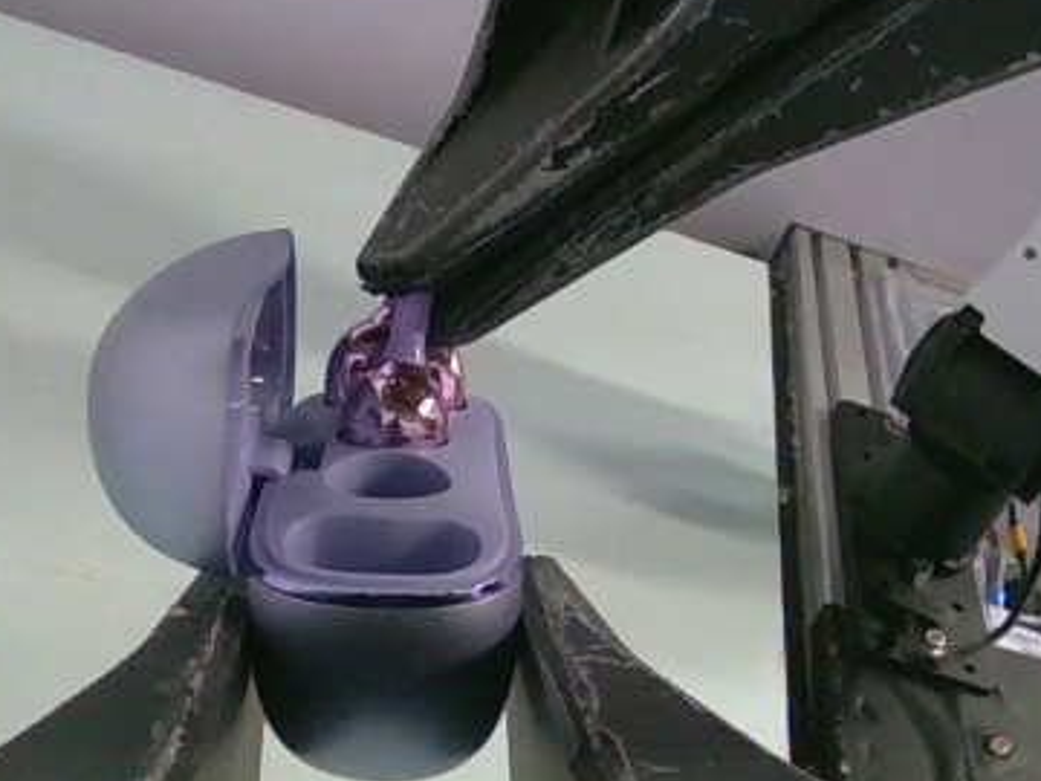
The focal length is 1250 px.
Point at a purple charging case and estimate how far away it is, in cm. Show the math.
Location: (362, 536)
Edges: (168, 270), (493, 721)
Size in the image = √((493 − 168)² + (721 − 270)²) = 556 px
Physical size ≈ 6.4 cm
Depth = focal length × physical size / size in the image = 1250 × 6.4 / 556 = 14.4 cm
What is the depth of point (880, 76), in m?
0.132
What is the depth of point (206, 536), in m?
0.140
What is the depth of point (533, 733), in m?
0.126
